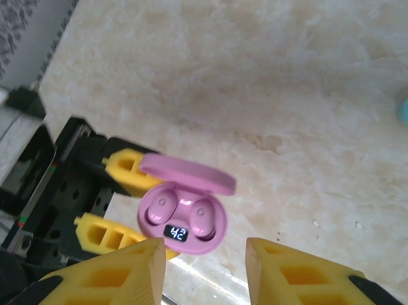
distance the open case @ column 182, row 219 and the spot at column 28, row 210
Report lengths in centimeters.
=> Approximately 8.9 cm.
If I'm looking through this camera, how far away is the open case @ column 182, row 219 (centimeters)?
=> Approximately 15.8 cm.
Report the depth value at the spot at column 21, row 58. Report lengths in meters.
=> Approximately 0.565 m.
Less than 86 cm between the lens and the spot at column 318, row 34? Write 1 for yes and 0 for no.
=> 1
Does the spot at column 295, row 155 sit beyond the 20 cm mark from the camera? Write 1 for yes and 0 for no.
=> 1
